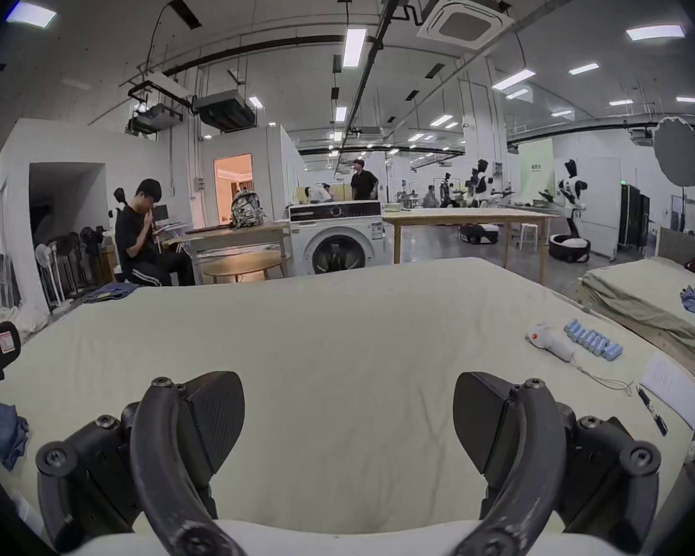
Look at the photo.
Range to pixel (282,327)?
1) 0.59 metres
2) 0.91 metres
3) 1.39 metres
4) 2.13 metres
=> 1)
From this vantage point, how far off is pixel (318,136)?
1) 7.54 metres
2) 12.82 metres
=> 1)
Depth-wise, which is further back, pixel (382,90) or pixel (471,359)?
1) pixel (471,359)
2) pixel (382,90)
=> 2)
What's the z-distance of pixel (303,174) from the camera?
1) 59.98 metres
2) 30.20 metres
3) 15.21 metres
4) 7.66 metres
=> 4)
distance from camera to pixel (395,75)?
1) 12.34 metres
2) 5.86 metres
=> 2)
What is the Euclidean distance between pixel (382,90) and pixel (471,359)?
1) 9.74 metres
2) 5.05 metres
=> 1)
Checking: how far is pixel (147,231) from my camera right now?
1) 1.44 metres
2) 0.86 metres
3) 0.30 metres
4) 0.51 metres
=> 1)
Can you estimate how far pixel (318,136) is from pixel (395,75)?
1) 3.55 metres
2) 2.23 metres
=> 1)
